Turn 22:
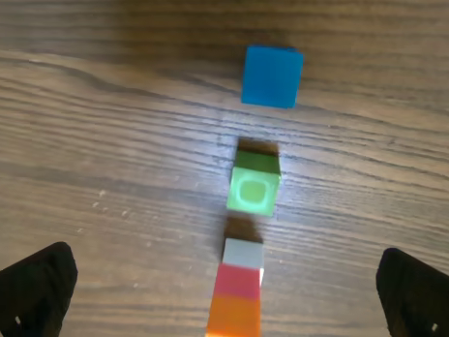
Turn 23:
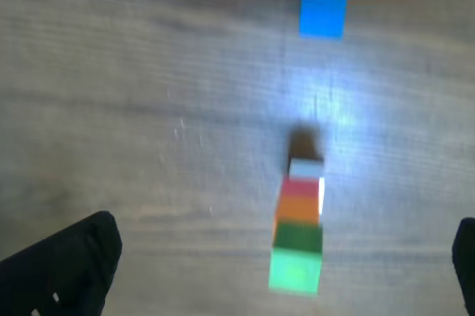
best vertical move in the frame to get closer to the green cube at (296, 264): down
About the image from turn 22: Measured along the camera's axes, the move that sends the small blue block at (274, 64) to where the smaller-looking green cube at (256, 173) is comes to 0.6 cm left, 5.1 cm down and 2.1 cm forward.
